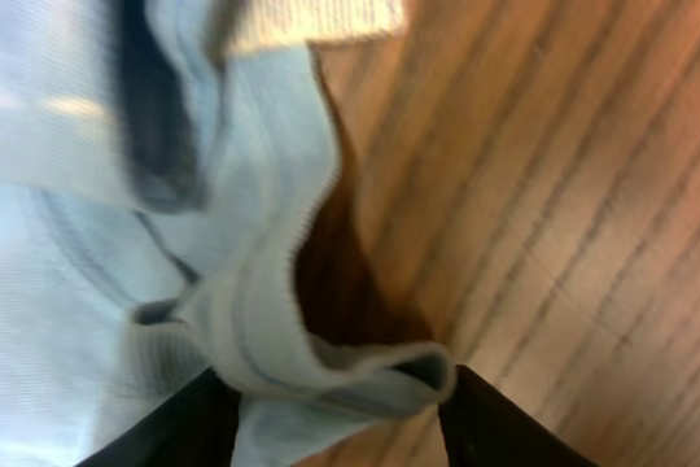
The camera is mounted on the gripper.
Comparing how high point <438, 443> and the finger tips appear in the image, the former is lower.
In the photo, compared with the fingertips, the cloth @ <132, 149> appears higher.
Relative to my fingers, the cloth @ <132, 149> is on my left.
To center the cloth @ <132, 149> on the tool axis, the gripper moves 4 cm left and 5 cm up.
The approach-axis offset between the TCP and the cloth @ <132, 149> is 1 cm.
